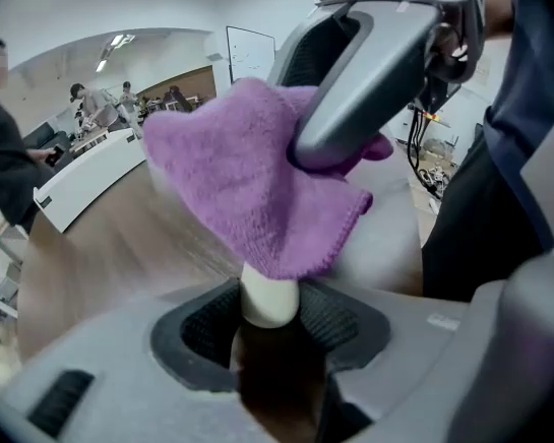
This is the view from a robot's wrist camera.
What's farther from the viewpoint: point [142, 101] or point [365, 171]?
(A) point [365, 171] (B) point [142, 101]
(B) point [142, 101]
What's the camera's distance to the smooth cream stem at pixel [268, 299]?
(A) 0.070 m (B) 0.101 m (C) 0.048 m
(A) 0.070 m
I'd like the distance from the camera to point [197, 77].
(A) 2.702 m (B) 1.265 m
(A) 2.702 m
